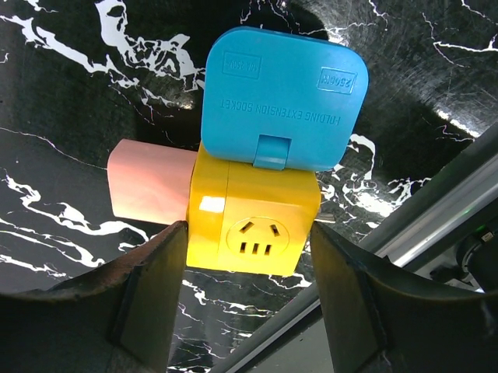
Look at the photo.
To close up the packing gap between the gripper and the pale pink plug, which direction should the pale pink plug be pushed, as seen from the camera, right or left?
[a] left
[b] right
[b] right
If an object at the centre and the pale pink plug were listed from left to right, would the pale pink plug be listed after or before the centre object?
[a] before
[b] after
[a] before
